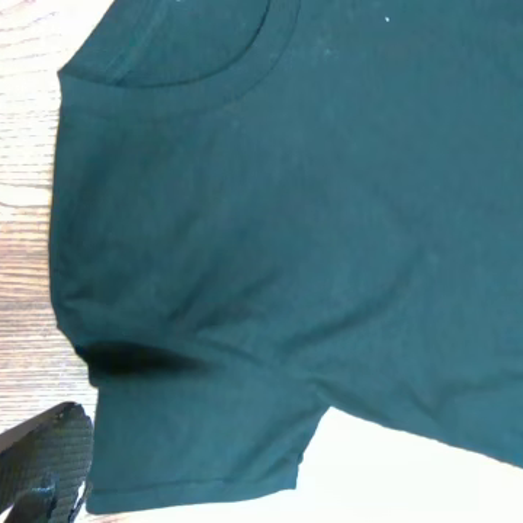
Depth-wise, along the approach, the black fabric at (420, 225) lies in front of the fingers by 26 centimeters.
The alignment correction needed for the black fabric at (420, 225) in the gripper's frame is 8 centimeters to the right and 6 centimeters down.
